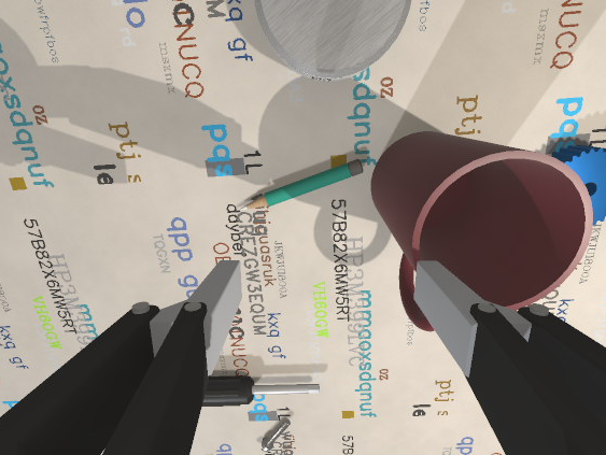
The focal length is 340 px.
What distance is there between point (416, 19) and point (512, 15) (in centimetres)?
5.9

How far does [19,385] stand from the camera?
1.054ft

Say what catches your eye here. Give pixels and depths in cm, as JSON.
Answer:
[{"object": "gear", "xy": [599, 175], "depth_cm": 22.2}, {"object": "can", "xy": [332, 18], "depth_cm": 18.4}, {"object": "bolt", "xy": [275, 436], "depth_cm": 32.3}, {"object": "pen", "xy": [308, 184], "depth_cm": 23.9}, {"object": "screwdriver", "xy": [245, 389], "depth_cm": 29.0}, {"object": "mug", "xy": [482, 216], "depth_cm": 21.9}]

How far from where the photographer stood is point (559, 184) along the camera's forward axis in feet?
0.477

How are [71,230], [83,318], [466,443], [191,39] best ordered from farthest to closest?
1. [466,443]
2. [83,318]
3. [71,230]
4. [191,39]

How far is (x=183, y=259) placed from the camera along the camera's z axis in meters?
0.273

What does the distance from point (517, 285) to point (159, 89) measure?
242 millimetres

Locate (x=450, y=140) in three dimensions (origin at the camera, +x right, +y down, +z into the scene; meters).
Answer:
(0.077, -0.046, 0.179)

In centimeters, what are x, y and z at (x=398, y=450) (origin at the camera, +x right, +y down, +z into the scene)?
(9.5, 22.2, 33.6)

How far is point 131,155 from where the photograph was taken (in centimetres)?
24.6

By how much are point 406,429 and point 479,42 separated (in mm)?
332

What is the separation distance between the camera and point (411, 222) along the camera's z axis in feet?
0.483

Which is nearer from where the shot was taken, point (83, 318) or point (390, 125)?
point (390, 125)

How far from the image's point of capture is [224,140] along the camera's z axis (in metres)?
0.241

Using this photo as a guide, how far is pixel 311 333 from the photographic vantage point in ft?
0.961

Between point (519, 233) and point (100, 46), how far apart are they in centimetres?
27.8

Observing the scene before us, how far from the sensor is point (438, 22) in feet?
0.699

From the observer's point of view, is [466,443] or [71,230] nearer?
[71,230]
